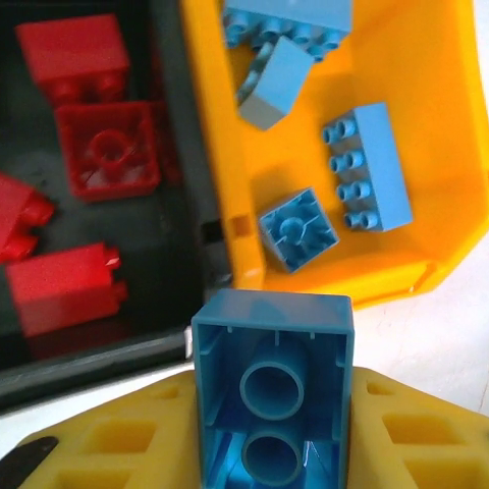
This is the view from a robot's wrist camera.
**Question:** With the red lego at (76, 56) as the destination, does the light blue lego at (296, 229) travel closer to the camera or farther from the camera?
**Answer:** closer

**Question:** Given that the yellow-orange bin at (406, 56) won't move, must the red lego at (76, 56) go left or right to reach it?
**Answer:** right

**Question:** With respect to the image's vertical axis, is the light blue lego at (296, 229) displaced down or up from the yellow-orange bin at (406, 56)?
**Answer:** down

**Question:** I'm curious, is the light blue lego at (296, 229) narrower than 6 cm?
**Answer:** yes

**Question:** Horizontal direction for moving the light blue lego at (296, 229) to the red lego at (76, 56)? (left/right)
**Answer:** left

